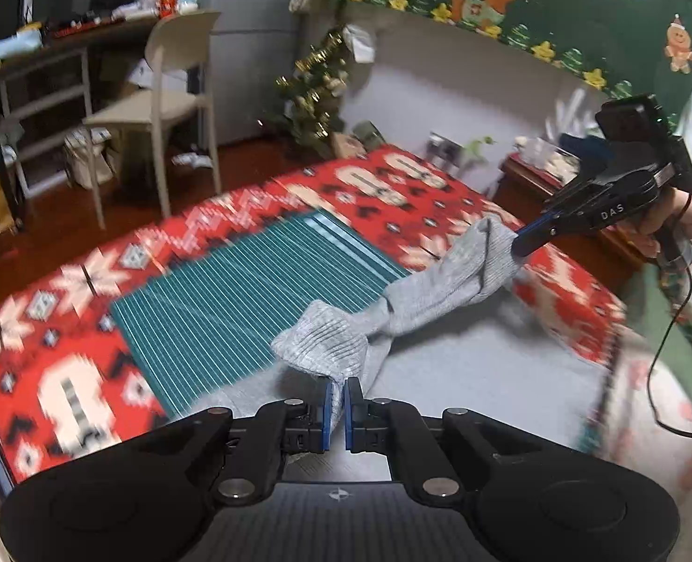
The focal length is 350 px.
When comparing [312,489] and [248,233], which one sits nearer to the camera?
[312,489]

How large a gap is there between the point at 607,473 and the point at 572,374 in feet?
1.215

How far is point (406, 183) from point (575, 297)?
13.35 inches

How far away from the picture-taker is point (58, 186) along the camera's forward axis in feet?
3.971

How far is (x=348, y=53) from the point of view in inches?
52.31

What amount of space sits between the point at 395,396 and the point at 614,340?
1.262 ft

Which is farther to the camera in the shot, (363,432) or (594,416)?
(594,416)

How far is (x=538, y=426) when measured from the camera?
284 mm

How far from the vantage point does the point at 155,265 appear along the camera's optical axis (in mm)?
346

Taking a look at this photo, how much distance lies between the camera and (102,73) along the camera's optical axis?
109.3 centimetres

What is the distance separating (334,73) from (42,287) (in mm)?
1509

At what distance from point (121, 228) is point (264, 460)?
133.0cm

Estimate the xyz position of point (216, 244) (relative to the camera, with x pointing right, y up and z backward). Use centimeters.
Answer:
(-15.3, 4.4, -39.0)

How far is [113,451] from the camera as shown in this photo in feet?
0.191

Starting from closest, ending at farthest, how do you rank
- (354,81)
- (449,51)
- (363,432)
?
(363,432), (449,51), (354,81)

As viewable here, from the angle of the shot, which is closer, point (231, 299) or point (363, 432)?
point (363, 432)

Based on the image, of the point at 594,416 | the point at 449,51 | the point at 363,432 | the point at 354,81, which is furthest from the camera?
the point at 354,81

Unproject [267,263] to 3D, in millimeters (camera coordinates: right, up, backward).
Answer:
(-86, 20, -376)

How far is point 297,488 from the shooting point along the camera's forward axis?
0.191ft

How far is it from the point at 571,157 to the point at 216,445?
1.126 meters

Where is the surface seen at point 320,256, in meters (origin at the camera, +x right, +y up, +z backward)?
(-0.029, 0.028, -0.401)

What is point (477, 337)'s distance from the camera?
354 millimetres

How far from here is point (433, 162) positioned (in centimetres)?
140.8
